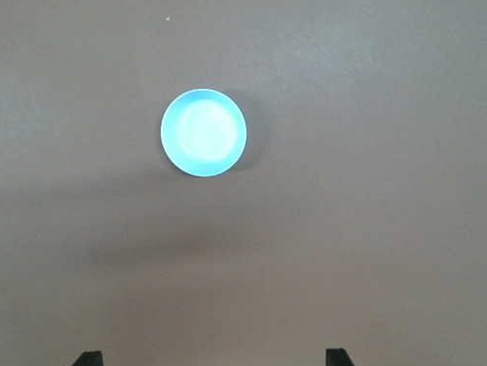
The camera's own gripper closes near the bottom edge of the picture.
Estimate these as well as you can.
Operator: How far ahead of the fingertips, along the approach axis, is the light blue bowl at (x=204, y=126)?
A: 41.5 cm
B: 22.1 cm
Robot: A: 41.5 cm
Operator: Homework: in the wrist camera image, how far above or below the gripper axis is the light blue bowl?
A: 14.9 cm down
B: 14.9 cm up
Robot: B: 14.9 cm up
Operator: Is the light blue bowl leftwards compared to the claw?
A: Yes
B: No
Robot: A: Yes
